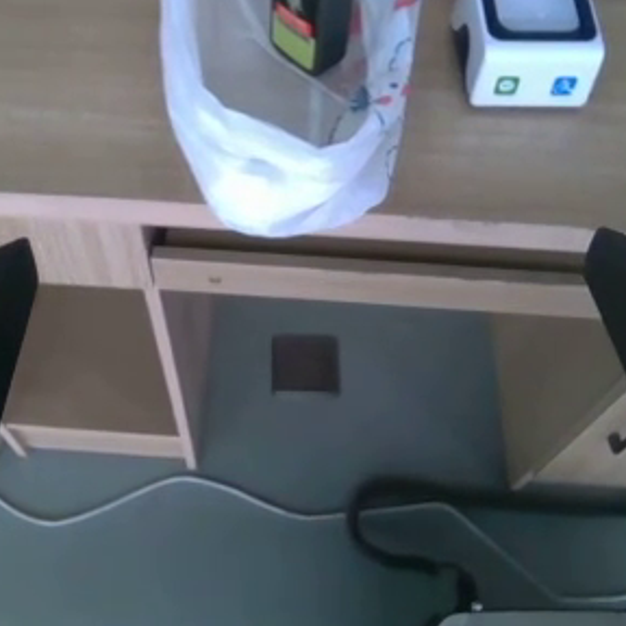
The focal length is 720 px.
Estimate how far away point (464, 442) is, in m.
1.15
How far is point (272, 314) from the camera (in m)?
1.28
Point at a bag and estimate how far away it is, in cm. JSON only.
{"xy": [288, 135], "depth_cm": 42.6}
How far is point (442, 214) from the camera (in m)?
0.51
